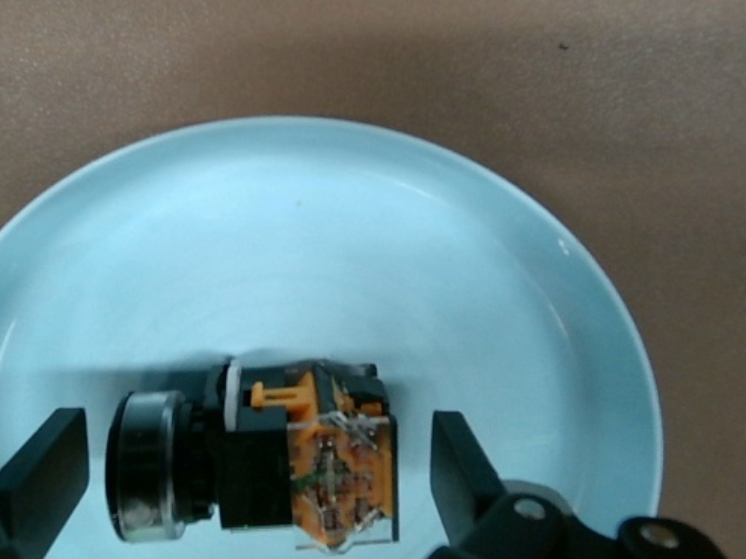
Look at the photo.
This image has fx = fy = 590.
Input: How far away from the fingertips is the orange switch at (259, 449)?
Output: Approx. 1.3 in
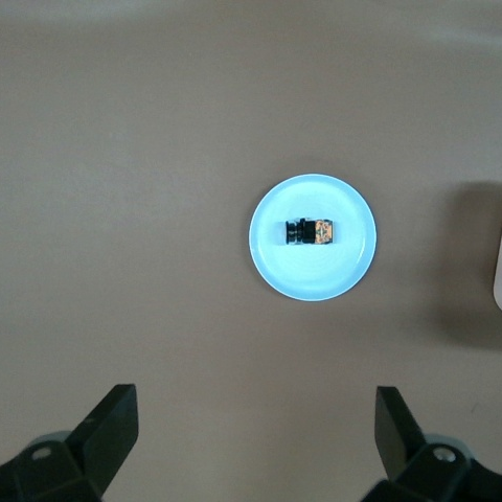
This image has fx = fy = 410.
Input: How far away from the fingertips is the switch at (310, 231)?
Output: Approx. 17.1 in
